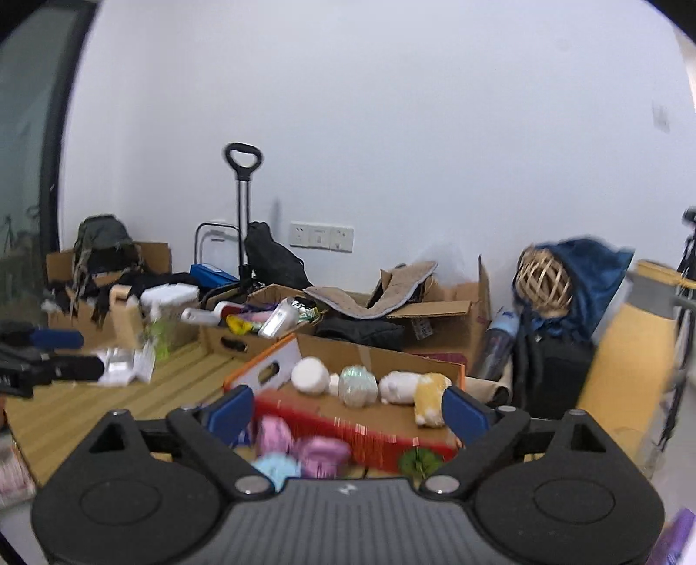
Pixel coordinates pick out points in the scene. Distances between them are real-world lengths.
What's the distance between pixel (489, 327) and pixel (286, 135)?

1.013 m

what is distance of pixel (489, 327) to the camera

0.695 m

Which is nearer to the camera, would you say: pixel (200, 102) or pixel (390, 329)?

pixel (390, 329)

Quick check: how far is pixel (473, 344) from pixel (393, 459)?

0.403 m

